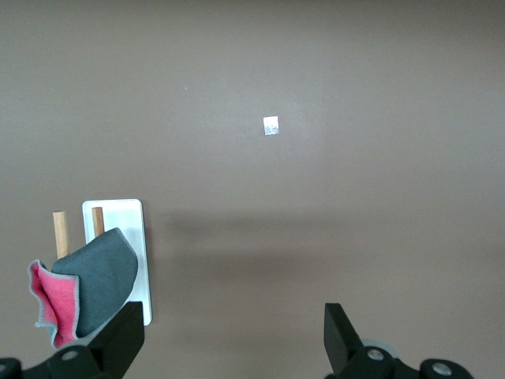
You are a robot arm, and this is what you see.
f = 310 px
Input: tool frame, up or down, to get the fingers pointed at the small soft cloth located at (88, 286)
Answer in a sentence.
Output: Move the gripper down.
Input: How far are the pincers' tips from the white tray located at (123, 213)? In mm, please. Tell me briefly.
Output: 448 mm, roughly.
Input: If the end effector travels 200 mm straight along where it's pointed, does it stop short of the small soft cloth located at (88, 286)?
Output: Yes
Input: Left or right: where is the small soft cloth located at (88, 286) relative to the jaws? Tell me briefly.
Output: Left, judging by the image.
